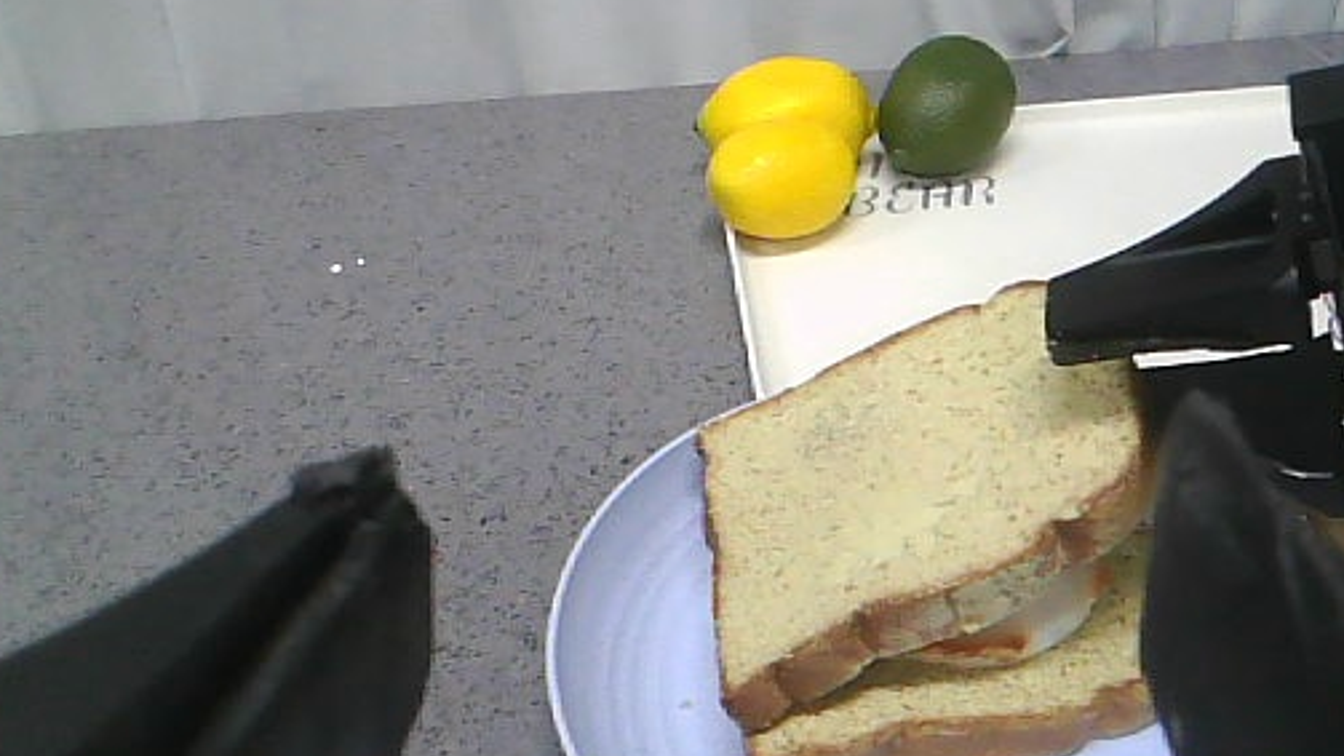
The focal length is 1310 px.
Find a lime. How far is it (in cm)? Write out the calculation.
Pixel: (949, 105)
Edge pixels: (948, 36), (948, 174)
Size in the image = 174 - 36 = 138 px
Actual size ≈ 7.1 cm
Depth = focal length · actual size / size in the image = 1310 · 7.1 / 138 = 67.4 cm
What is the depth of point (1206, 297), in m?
0.322
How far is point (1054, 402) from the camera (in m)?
0.379
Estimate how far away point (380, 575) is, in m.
0.099
